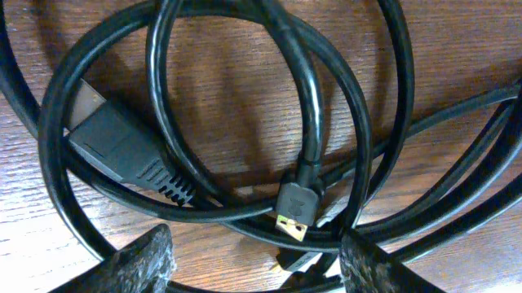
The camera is 0.10 meters above the table.
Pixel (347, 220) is 0.02 meters above the table.
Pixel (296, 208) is 0.02 meters above the table.
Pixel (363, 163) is 0.02 meters above the table.
